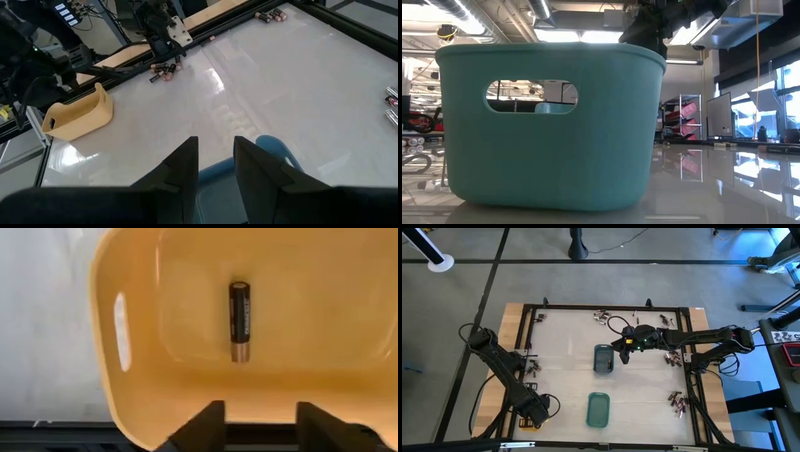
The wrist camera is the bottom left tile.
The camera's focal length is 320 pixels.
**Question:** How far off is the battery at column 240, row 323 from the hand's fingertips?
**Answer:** Roughly 70 mm

